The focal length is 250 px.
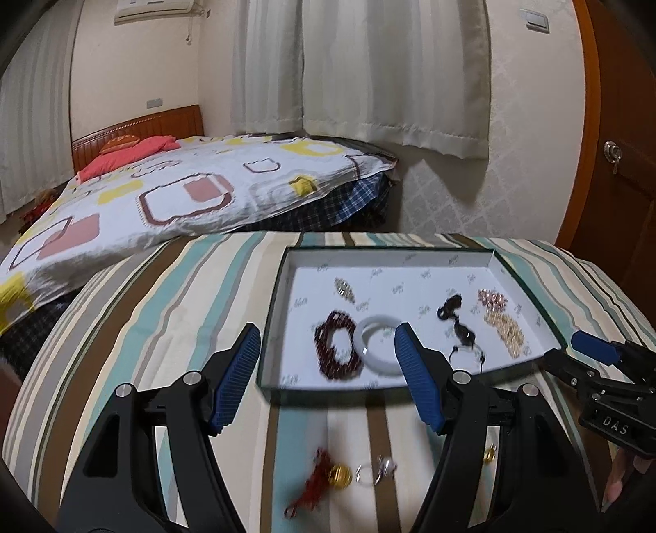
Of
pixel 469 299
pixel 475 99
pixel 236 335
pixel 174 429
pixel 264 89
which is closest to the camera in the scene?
pixel 174 429

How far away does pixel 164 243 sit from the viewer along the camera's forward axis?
442 mm

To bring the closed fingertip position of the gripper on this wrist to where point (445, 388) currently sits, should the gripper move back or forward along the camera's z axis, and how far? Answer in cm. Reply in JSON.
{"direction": "back", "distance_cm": 6.0}

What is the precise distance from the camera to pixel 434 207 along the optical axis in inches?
36.94

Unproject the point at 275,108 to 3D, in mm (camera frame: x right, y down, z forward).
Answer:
(-269, -799, 1103)

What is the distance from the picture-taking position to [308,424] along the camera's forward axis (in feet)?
0.575

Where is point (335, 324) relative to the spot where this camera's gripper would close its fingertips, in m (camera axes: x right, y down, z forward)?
(0.009, 0.029, 0.132)

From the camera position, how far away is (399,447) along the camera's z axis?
156 mm

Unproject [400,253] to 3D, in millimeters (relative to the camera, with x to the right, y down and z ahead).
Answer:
(104, -15, 348)

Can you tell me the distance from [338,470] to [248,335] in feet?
0.435

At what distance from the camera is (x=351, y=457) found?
5.93 inches

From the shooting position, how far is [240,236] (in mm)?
467

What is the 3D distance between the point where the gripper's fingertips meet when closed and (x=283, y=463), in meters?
0.122

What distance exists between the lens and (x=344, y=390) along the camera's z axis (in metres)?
0.171

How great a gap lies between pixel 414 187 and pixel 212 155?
891mm

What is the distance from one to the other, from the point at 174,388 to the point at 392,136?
0.989m

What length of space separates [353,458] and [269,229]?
61.1 centimetres

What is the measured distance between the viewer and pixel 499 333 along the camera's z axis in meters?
0.243

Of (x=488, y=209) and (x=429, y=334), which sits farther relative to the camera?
(x=488, y=209)

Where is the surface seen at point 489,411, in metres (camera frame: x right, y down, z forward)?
(0.049, 0.045, 0.055)

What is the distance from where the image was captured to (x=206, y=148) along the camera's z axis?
121.3 centimetres

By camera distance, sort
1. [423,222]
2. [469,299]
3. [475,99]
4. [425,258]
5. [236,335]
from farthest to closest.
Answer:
1. [423,222]
2. [475,99]
3. [425,258]
4. [469,299]
5. [236,335]

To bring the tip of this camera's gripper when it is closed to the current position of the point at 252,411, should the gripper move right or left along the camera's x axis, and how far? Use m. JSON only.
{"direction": "left", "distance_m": 0.063}

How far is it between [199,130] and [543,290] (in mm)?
2801

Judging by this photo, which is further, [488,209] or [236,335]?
[488,209]

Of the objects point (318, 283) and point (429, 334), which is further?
point (318, 283)
